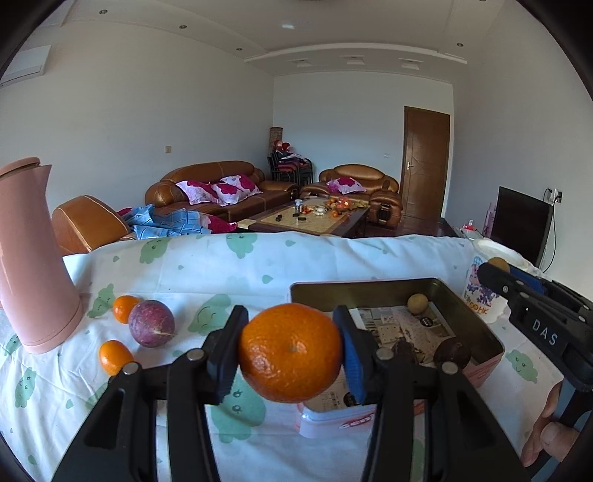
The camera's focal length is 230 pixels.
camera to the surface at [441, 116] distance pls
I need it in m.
Estimated at 2.890 m.
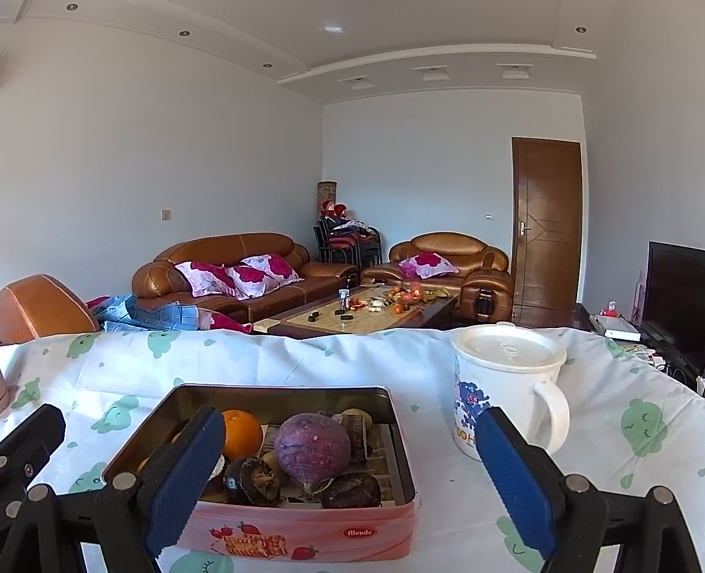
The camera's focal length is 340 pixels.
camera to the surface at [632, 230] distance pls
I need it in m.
Estimated at 2.163 m.
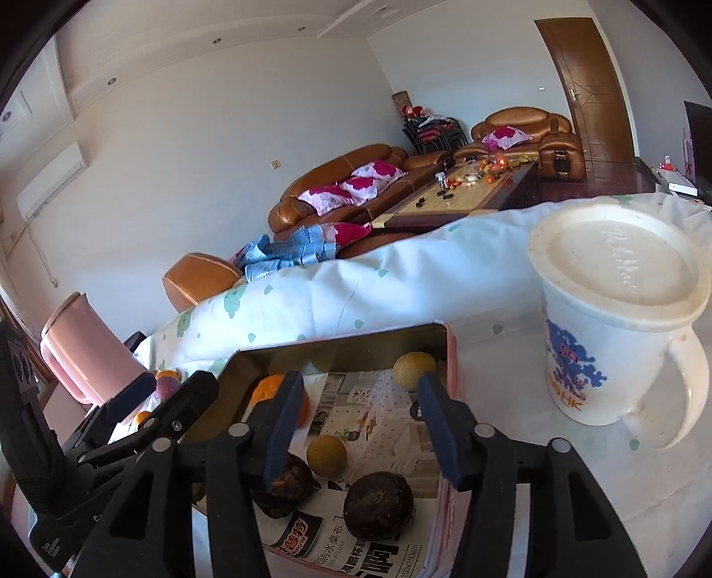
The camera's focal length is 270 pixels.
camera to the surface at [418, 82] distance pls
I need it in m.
Estimated at 3.076 m.
